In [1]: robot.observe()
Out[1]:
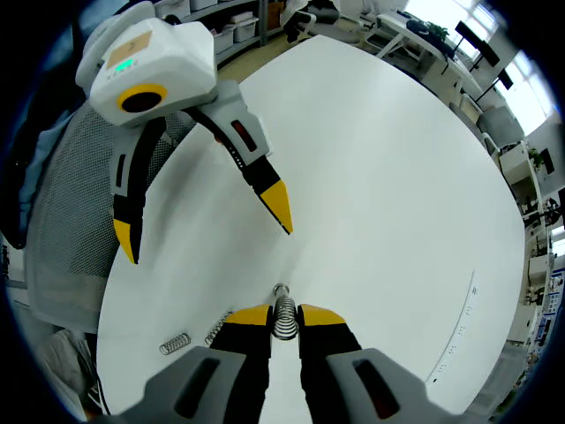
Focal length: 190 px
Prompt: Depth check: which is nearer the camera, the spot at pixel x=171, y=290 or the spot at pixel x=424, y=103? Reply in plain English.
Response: The nearer one is the spot at pixel x=171, y=290.

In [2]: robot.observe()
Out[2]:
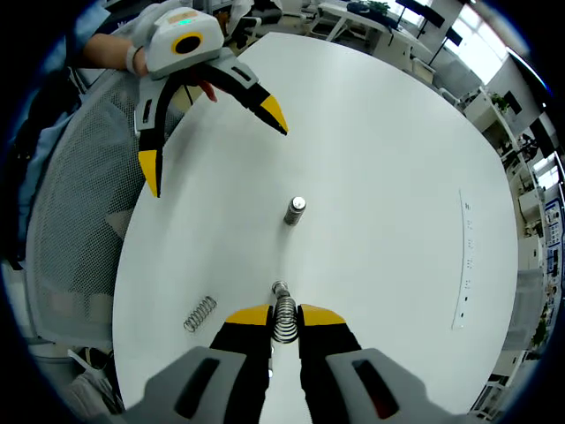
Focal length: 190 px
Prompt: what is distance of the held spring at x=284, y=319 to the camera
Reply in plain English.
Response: About 9.7 centimetres.

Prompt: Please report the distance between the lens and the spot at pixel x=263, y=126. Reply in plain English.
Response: About 26.0 centimetres from the camera.

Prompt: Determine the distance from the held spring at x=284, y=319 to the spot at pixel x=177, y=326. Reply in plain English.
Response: That's roughly 17.5 centimetres.

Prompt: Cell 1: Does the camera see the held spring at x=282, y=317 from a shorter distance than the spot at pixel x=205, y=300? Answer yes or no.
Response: yes

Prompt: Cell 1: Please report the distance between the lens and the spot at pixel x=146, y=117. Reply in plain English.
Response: Approximately 8.0 centimetres.

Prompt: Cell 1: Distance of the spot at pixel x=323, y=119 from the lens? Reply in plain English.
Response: Depth: 25.7 centimetres.

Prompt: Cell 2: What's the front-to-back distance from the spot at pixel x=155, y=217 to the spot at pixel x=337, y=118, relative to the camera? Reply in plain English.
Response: Just about 7.0 centimetres.

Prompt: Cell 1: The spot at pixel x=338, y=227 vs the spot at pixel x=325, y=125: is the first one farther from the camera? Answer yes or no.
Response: no

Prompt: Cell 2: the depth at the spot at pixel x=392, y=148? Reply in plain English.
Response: It's about 27.5 centimetres away.

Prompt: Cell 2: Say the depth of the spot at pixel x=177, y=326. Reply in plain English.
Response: The spot at pixel x=177, y=326 sits about 17.7 centimetres away.

